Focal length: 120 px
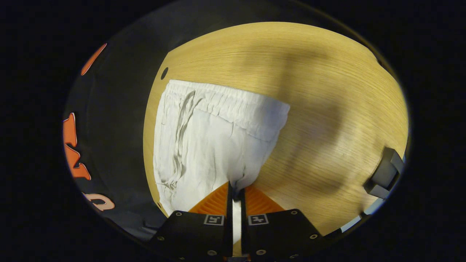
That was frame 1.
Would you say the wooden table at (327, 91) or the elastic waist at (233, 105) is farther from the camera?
The elastic waist.
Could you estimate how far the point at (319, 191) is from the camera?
8.2 centimetres.
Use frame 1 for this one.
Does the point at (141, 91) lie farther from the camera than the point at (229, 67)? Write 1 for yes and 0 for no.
1
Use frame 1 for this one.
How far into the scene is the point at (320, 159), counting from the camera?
8.5 centimetres.
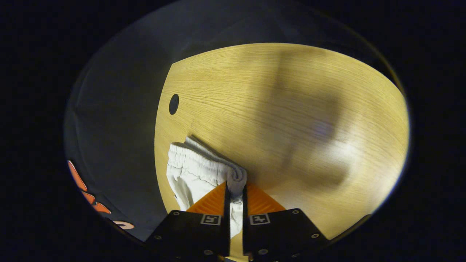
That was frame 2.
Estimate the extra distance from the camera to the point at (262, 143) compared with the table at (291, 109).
2.1 centimetres.
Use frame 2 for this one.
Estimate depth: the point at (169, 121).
29.7 centimetres.
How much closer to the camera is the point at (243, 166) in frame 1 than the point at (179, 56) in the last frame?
18.3 centimetres.
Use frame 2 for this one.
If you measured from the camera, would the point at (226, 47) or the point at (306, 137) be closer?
The point at (306, 137).
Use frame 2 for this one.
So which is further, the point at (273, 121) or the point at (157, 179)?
The point at (157, 179).
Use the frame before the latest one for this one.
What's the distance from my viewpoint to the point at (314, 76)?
8.4 centimetres.
